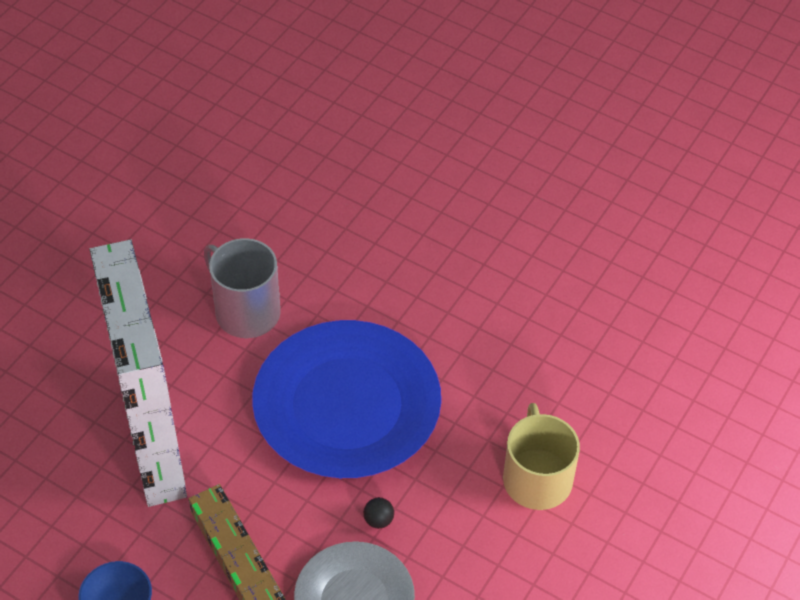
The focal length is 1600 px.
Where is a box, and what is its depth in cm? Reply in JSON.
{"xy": [139, 371], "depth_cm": 182.1}
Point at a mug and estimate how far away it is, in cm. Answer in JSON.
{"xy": [243, 273], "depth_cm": 224.3}
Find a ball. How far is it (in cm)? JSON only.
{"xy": [378, 512], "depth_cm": 201.5}
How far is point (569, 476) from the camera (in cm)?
202.4
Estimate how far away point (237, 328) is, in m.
2.20
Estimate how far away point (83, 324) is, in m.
2.23
